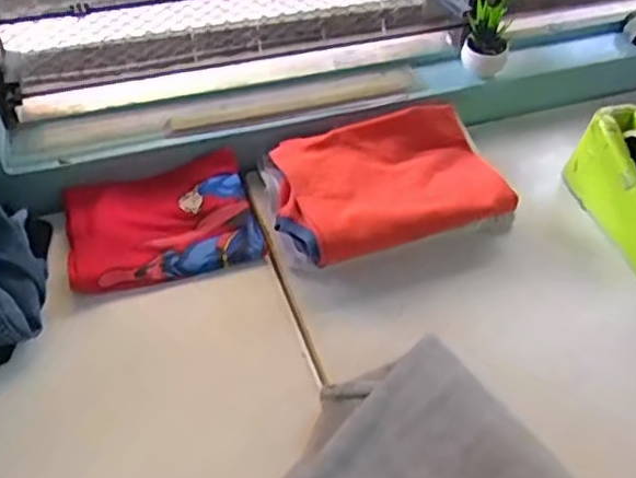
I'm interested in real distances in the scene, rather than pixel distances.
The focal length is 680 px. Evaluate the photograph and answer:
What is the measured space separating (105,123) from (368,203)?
334 millimetres

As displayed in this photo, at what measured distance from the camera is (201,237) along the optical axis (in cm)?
76.2

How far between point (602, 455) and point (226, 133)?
537 millimetres

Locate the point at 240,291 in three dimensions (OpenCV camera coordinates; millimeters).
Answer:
(-82, 55, 720)

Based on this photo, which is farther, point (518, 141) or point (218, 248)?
point (518, 141)

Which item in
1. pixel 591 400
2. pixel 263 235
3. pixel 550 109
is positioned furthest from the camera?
pixel 550 109

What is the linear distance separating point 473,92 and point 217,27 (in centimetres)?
35.7

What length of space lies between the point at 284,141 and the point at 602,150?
0.37 m

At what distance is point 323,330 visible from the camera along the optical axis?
0.70 m

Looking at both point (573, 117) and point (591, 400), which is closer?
point (591, 400)

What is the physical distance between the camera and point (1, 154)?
2.447ft

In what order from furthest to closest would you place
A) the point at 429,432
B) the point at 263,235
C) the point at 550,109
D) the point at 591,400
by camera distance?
the point at 550,109 → the point at 263,235 → the point at 591,400 → the point at 429,432

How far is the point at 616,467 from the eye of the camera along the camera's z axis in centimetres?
67.3

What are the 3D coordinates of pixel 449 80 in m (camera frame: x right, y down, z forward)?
(0.182, -0.221, 0.940)

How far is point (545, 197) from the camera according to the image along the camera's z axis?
1.10m

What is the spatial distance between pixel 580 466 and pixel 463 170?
1.123 ft

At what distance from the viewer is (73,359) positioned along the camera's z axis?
0.77 m

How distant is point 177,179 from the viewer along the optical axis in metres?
0.81

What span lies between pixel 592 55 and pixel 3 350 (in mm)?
889

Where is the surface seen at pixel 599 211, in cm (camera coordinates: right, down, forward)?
(33.7, -3.3, 82.1)

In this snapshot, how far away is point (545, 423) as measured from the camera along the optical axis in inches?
26.91

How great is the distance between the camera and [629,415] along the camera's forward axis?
673 millimetres

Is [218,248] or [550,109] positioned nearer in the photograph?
[218,248]
